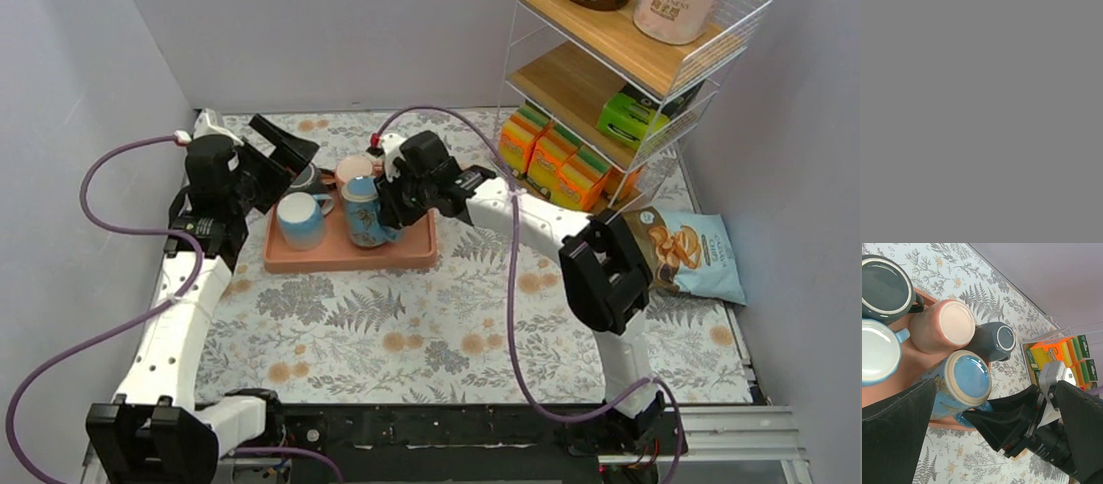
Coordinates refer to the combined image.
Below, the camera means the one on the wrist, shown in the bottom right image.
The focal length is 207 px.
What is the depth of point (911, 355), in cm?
36.9
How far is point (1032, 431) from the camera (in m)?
0.249
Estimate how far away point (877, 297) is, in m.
0.254
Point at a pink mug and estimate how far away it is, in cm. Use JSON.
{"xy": [946, 326], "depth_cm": 32.3}
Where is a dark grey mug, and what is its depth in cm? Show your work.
Location: (881, 286)
Opposite edges: (876, 319), (881, 256)
Apparent size = sqrt((881 - 876)^2 + (319 - 256)^2) = 63 px
Real size: about 8.3 cm
Depth = focal length * real size / apparent size = 207 * 8.3 / 63 = 27.3 cm
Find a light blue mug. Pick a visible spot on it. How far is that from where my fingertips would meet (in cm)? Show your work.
Where the fingertips would meet: pixel (995, 384), depth: about 14.9 cm
Light blue mug: pixel (864, 352), depth: about 23.5 cm
Ahead = object depth - fingertip depth = 23.5 - 14.9 = 8.6 cm
Right of the fingertips: about -15.1 cm
Down from the fingertips: about -2.6 cm
Straight-line distance = sqrt(ahead^2 + right^2 + down^2) = sqrt(8.6^2 + (-15.1)^2 + (-2.6)^2) = 17.6 cm
